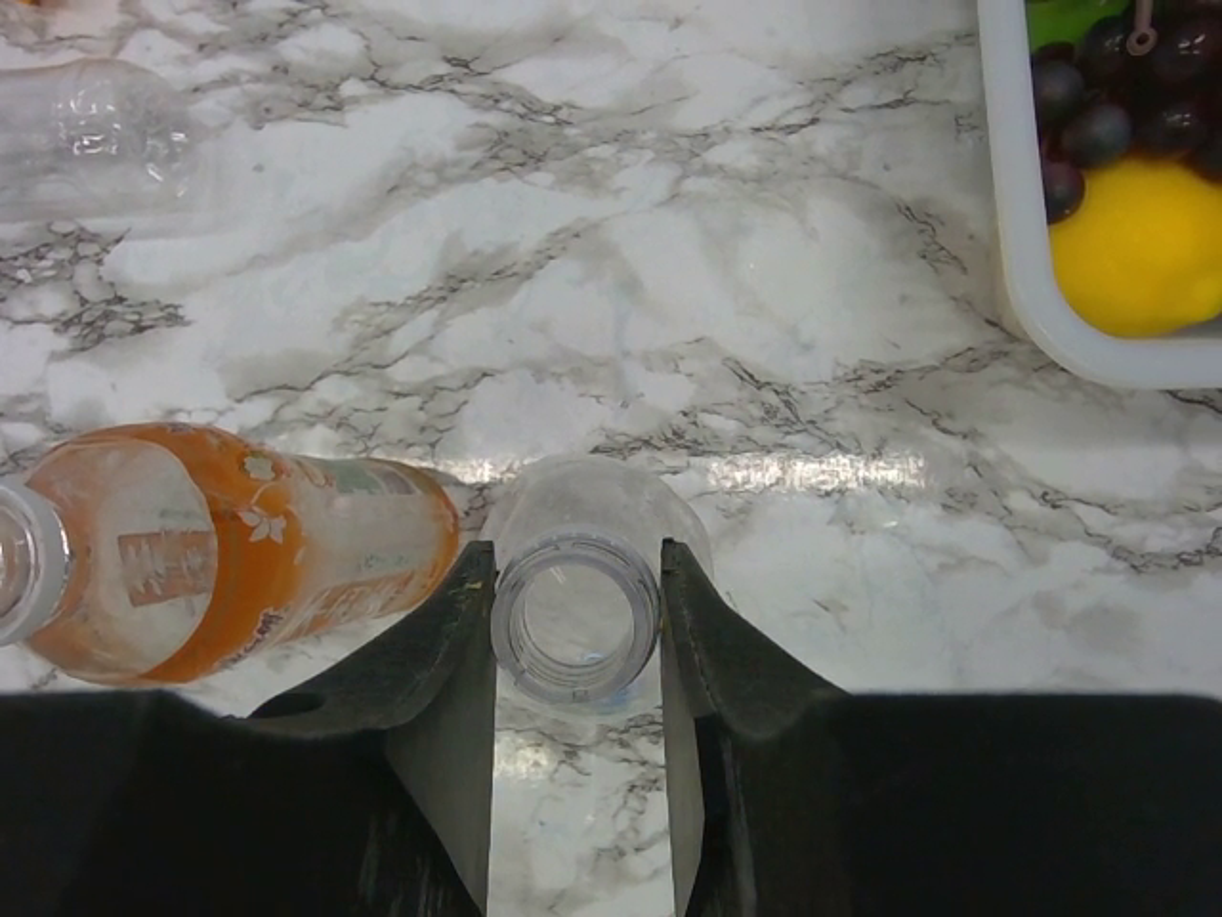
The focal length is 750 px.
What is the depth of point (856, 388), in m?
0.327
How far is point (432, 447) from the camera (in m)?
0.341
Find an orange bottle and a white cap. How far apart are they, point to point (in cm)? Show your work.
Orange bottle: pixel (172, 549), depth ≈ 15.4 cm
White cap: pixel (31, 526), depth ≈ 13.1 cm
Gap in the image plane ≈ 1.3 cm
Depth gap = 15.4 - 13.1 = 2.3 cm
Straight-line distance = √(gap in the image plane² + depth gap²) = √(1.3² + 2.3²) = 2.6 cm
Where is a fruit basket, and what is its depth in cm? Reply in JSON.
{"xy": [1110, 230], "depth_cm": 25.2}
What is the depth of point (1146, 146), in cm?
24.0
